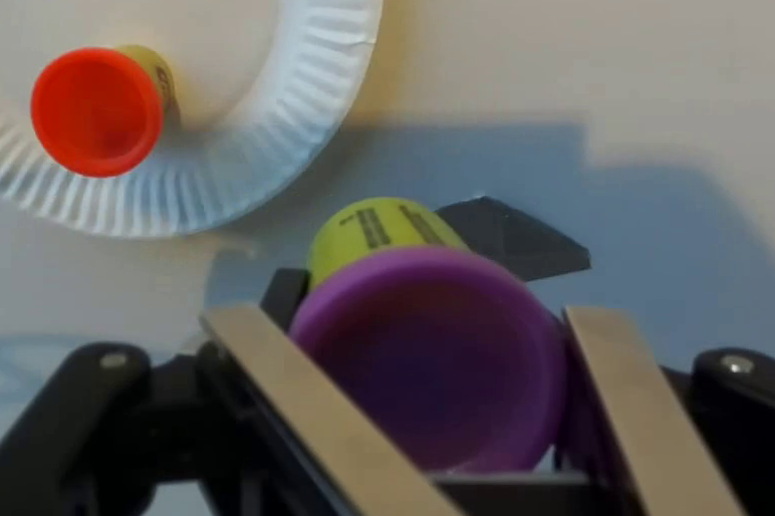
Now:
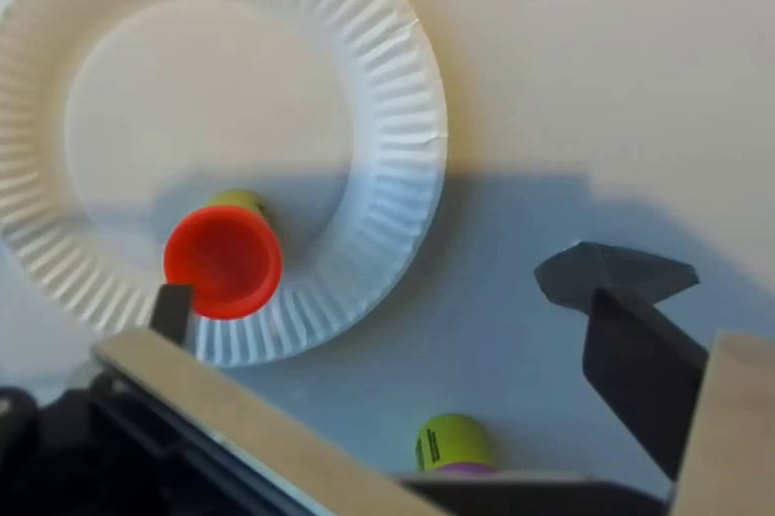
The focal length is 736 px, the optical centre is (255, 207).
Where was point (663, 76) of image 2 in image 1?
[614, 40]
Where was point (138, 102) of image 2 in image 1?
out of view
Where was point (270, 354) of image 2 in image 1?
[136, 231]
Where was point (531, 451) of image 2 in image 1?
hidden
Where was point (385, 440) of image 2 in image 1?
hidden
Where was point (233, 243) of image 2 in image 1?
[111, 95]
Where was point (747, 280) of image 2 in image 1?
[635, 277]
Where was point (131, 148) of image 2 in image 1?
out of view
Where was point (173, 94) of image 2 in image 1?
out of view
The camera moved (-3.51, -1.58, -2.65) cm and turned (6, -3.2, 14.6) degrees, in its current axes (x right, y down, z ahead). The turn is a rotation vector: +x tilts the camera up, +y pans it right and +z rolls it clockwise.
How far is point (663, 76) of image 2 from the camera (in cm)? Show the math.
In image 1: (614, 40)
Lens distortion: small
Corrected for the turn = (614, 40) rotated by (-6, 3.2, -14.6) degrees = (612, 25)
Disparity in x = 612 − 663 = -51 px
Pixels from centre = 612 − 255 = 357 px
Depth = (focal length × move right − pixels from centre × move ahead) / disparity = (736 × (-3.51) − 357 × (-2.65)) / (-51) = (-2583.36 − (-946.05)) / (-51) = -1637.31 / (-51) = 32.1 cm
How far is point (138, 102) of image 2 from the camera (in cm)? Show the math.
In image 1: out of view, so can't triangulate
Depth ≈ 34.9 cm
